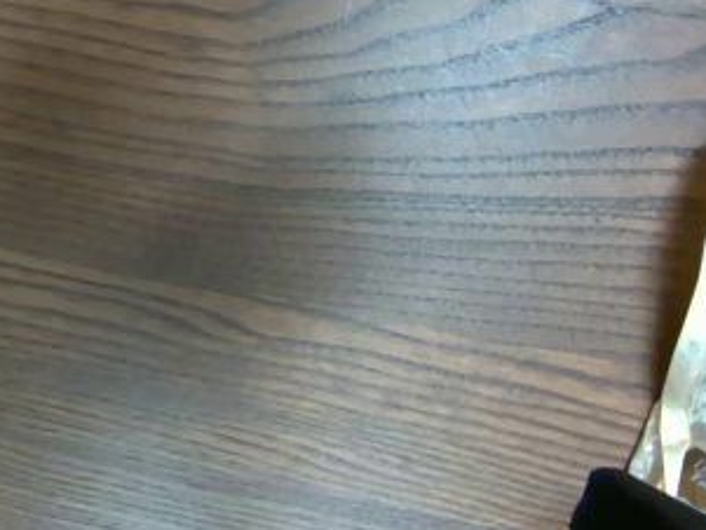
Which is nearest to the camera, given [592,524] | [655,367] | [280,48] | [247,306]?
[592,524]

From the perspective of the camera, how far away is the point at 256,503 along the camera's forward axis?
30.1cm

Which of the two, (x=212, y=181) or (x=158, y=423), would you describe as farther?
(x=158, y=423)

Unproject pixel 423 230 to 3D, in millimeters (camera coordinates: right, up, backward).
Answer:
(24, 12, -281)

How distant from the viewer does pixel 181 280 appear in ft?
0.906

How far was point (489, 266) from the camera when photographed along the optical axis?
286mm

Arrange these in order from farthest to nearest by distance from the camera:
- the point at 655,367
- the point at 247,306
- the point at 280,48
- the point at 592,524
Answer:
the point at 655,367 → the point at 247,306 → the point at 280,48 → the point at 592,524

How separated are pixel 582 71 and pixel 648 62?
0.84 inches

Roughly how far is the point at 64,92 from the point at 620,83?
0.191m

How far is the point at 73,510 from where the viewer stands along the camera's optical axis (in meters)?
0.295

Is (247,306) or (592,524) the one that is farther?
(247,306)

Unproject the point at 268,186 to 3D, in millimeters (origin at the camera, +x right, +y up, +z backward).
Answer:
(-31, 28, -271)

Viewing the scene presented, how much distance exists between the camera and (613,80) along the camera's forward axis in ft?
0.900

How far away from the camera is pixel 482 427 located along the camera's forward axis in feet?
0.988

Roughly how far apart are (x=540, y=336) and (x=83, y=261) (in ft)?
0.555

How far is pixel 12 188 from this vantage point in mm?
261

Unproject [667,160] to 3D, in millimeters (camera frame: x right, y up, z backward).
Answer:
(105, 36, -283)

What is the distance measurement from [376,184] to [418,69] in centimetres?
4.2

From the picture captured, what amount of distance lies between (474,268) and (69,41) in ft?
0.542

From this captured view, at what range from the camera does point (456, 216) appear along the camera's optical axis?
0.921 feet

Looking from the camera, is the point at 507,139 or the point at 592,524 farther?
the point at 507,139

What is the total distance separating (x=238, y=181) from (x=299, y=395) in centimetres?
8.4

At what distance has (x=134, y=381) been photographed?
28.4 cm
